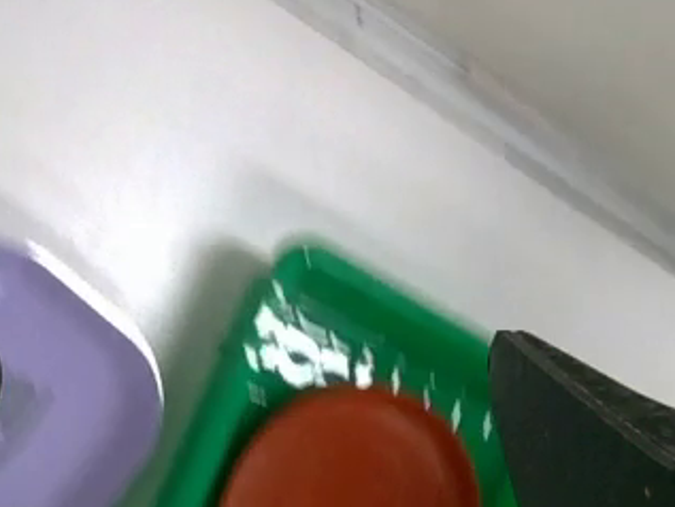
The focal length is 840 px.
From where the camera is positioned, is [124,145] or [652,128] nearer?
[124,145]

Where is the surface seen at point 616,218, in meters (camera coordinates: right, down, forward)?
(0.194, -0.025, 0.600)

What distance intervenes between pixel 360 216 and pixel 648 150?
0.683 ft

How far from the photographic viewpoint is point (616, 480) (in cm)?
10.1

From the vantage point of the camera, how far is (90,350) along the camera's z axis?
1.338 ft

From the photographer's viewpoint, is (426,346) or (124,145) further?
(426,346)

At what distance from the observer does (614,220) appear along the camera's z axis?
59.9cm

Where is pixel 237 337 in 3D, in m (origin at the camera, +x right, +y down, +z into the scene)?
(-0.054, 0.045, 0.441)

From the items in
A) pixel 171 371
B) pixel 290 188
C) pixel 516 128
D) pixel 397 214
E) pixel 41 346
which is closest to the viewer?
pixel 41 346

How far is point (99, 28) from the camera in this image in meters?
0.419

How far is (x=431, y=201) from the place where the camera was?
0.520m

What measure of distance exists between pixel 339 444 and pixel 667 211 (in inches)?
12.36

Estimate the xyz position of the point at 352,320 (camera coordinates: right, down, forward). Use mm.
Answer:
(8, 39, 484)

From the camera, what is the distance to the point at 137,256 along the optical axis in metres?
0.425

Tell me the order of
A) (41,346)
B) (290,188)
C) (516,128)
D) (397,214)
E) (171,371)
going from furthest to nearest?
(516,128) > (397,214) > (290,188) > (171,371) > (41,346)

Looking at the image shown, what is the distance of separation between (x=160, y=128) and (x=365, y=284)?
136mm

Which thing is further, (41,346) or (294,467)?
(294,467)

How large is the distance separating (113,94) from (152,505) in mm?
212

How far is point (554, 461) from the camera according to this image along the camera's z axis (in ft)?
0.399

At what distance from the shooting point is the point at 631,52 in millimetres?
472

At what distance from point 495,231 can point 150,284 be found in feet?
0.758

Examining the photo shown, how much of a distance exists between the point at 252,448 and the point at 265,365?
4.5 centimetres

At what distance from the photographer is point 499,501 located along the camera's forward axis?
0.529 m
